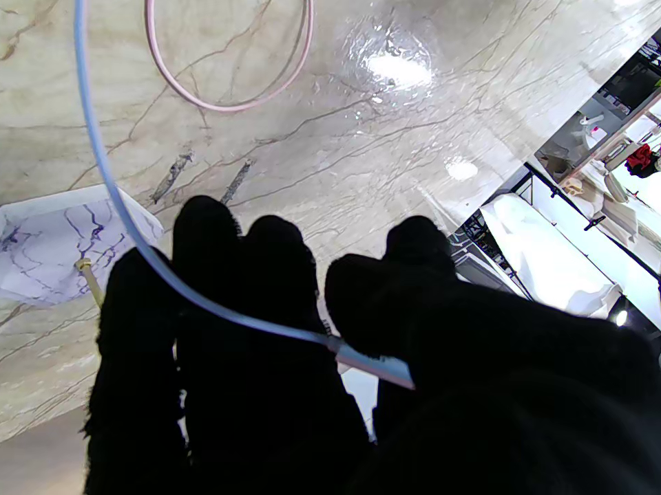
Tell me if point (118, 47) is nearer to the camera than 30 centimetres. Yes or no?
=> Yes
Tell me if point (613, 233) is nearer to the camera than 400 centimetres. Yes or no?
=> Yes
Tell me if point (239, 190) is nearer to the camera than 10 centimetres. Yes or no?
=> No
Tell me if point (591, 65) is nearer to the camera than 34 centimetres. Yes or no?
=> No
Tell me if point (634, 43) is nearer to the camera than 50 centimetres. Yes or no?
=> No
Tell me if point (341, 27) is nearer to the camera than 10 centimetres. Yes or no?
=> No
